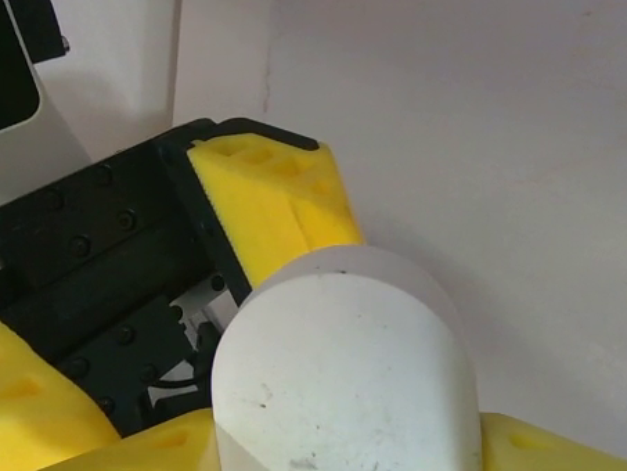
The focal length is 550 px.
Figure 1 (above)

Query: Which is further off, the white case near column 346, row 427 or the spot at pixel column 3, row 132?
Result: The spot at pixel column 3, row 132.
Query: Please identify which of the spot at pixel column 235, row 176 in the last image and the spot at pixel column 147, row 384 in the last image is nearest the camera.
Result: The spot at pixel column 235, row 176 in the last image.
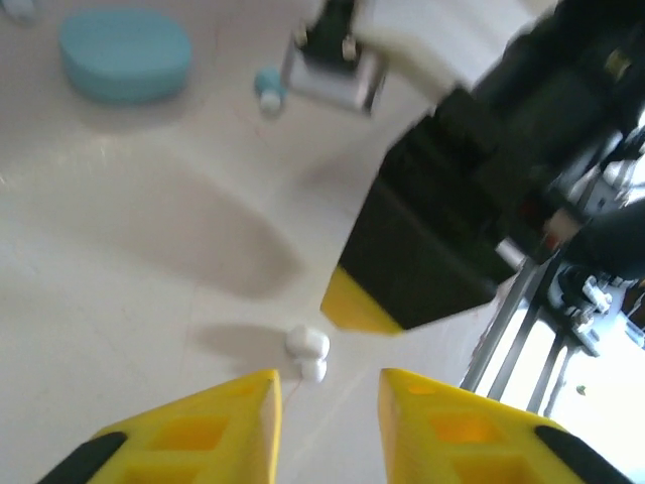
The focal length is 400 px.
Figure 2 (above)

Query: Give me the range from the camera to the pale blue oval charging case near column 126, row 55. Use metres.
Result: Around 0.19 metres.
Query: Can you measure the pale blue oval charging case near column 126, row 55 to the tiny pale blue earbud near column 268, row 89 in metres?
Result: Around 0.08 metres.
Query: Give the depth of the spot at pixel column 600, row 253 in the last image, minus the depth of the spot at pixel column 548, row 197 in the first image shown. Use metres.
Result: 0.13 metres.
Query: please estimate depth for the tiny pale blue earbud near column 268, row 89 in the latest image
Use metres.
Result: Around 0.24 metres.
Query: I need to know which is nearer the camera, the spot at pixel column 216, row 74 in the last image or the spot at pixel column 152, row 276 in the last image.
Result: The spot at pixel column 152, row 276 in the last image.
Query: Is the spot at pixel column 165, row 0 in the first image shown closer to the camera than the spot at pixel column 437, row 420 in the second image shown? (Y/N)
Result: N.
